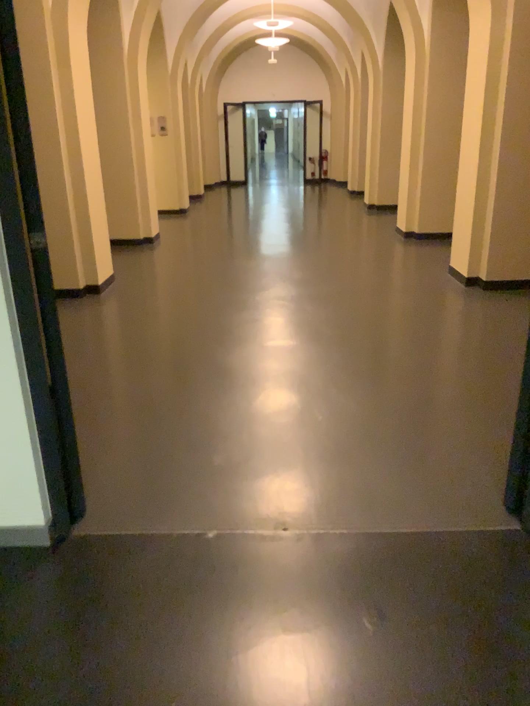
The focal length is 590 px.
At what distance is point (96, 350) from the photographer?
4137mm

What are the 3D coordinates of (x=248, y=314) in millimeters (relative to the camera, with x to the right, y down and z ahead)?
(-125, -251, 4801)

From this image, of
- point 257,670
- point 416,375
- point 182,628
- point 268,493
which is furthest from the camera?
point 416,375

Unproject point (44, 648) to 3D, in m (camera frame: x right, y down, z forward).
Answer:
(-0.64, 0.88, 1.72)

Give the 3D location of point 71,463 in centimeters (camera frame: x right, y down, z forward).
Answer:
(-72, 44, 220)

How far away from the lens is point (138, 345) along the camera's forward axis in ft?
13.9

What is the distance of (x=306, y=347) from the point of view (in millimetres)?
4105

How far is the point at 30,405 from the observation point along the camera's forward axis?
1.99m

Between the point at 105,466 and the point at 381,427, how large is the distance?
1.36 metres

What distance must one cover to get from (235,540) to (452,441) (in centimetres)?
123

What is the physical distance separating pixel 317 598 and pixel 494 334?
115 inches

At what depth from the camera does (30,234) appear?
6.28 ft

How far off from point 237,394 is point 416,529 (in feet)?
4.84

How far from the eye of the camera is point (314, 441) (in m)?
2.88

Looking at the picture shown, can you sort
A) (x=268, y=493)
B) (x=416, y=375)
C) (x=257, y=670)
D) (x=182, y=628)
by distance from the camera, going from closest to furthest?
(x=257, y=670), (x=182, y=628), (x=268, y=493), (x=416, y=375)

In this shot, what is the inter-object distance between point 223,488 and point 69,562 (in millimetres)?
696

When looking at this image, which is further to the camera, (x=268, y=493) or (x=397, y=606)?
(x=268, y=493)

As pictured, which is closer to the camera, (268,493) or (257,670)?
(257,670)

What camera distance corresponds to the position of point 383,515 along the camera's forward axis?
2.30 meters

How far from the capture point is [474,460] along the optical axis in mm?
2656

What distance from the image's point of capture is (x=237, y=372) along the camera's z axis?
373 centimetres

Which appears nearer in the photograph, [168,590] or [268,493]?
[168,590]

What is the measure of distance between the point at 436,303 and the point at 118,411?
292 cm
